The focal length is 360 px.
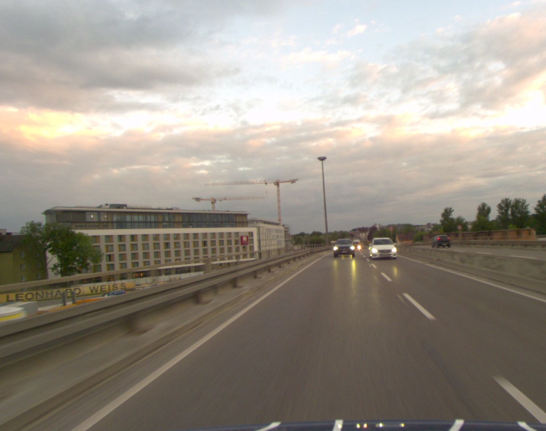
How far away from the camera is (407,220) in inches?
1794

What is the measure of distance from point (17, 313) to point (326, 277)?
67.7 feet

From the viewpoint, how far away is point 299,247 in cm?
2631

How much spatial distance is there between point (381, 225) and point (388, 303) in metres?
40.2

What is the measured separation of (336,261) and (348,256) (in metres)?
4.69

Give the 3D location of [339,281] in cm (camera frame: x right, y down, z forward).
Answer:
(254, 246, 1301)

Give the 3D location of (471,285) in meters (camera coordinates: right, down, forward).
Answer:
(6.26, 2.18, 10.18)

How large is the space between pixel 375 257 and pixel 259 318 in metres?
21.0

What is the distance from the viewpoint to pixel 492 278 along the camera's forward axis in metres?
11.0

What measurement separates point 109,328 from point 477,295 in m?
8.25

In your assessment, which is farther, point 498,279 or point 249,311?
point 498,279

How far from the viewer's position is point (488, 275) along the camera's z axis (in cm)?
1156

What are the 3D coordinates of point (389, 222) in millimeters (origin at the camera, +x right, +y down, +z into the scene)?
(15971, 882, 46156)

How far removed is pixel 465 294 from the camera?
867 cm

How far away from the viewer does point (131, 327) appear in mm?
5791

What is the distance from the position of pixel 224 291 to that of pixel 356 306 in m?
3.80

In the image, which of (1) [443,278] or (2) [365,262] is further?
(2) [365,262]

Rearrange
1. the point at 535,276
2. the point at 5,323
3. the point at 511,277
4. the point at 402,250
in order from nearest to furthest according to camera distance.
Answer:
the point at 535,276 < the point at 511,277 < the point at 5,323 < the point at 402,250

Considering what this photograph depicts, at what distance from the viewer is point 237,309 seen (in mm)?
8896

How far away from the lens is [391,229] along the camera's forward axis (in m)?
46.2

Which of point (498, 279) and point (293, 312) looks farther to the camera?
point (498, 279)

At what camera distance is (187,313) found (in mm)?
7851

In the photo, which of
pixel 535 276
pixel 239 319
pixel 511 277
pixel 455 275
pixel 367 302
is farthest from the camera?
pixel 455 275
